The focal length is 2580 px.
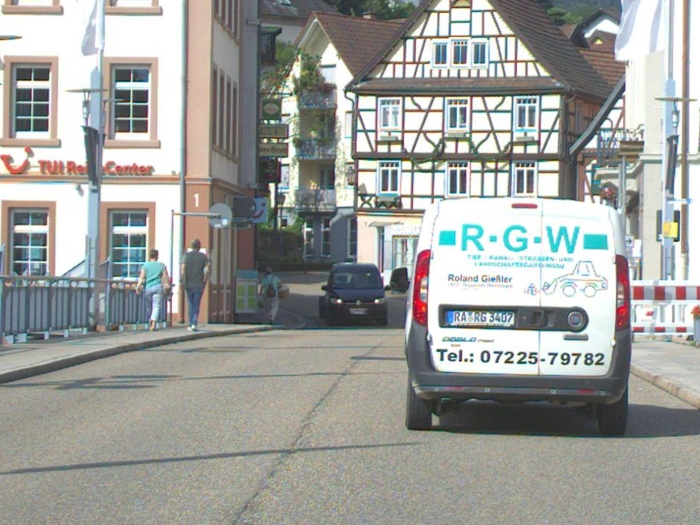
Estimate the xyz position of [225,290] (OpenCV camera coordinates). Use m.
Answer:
(-3.00, 0.66, 62.61)

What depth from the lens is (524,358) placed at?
64.2 ft

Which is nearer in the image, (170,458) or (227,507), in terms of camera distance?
(227,507)

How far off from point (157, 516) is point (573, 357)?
706 cm

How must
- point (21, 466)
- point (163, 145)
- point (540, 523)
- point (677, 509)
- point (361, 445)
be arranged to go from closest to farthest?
point (540, 523)
point (677, 509)
point (21, 466)
point (361, 445)
point (163, 145)

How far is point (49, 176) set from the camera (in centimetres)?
6306

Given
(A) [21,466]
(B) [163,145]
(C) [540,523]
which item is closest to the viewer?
(C) [540,523]

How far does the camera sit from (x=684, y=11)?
1909 inches

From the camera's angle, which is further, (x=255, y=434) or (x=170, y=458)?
(x=255, y=434)

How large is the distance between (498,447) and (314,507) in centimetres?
455

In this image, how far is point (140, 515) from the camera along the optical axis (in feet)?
42.8

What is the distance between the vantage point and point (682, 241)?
52515 millimetres

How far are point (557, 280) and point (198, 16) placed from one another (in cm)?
4398

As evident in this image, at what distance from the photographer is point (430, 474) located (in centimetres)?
1577

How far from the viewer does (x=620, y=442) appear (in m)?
18.9

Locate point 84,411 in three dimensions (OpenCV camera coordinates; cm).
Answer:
(-214, 119, 2083)

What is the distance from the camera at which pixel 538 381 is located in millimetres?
19532

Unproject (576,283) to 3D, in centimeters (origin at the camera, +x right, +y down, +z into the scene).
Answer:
(172, 16, 1961)

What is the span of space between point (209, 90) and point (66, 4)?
4.10 m

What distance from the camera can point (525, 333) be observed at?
772 inches

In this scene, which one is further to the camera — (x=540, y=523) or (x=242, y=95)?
(x=242, y=95)

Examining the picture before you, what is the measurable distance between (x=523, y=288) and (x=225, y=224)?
142 ft

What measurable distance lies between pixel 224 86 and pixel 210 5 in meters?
1.98
